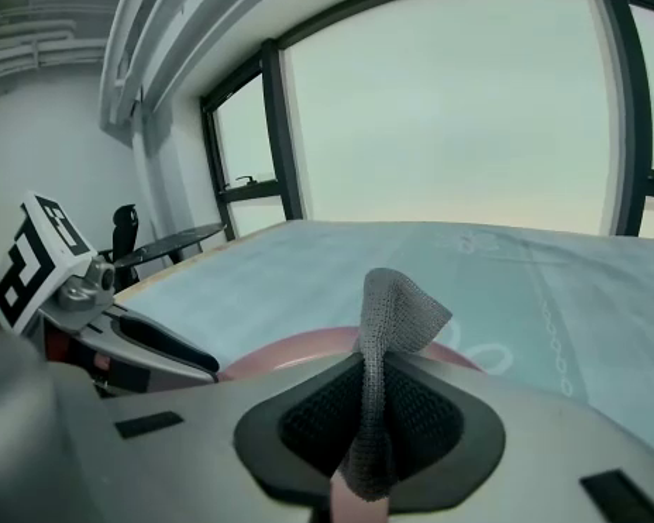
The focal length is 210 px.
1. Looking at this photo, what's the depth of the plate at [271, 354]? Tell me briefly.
It's roughly 8.0 in from the lens.
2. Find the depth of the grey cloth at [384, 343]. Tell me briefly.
3.9 in.
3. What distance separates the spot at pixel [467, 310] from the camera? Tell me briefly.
The spot at pixel [467, 310] sits about 8.9 in away.
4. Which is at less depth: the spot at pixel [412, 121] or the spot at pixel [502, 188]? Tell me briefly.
Going with the spot at pixel [502, 188].
